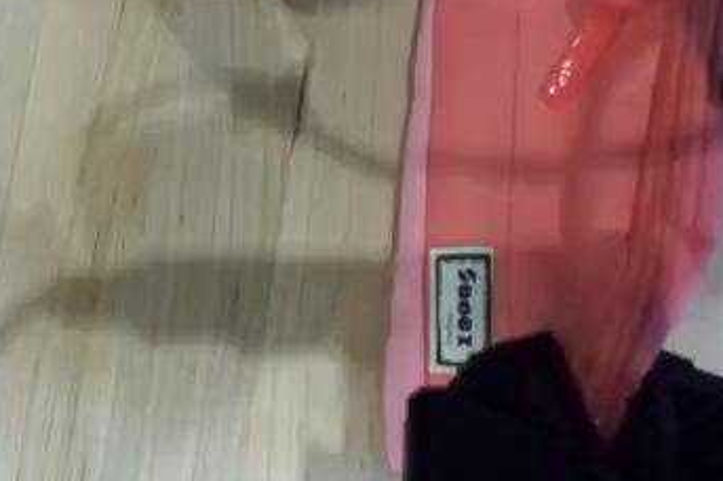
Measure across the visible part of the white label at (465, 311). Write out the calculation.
Real size ≈ 1.7 cm
Endpoints: (431, 311), (490, 311)
Size in pixels = 490 - 431 = 59 px
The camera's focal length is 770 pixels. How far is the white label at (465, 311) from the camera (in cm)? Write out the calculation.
Depth = focal length · real size / size in pixels = 770 · 1.7 / 59 = 22.2 cm
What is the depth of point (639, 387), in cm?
17.4
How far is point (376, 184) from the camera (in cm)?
26.8
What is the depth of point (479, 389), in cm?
16.5
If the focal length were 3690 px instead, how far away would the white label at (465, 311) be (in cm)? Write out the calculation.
Depth = focal length · real size / size in pixels = 3690 · 1.7 / 59 = 106.3 cm
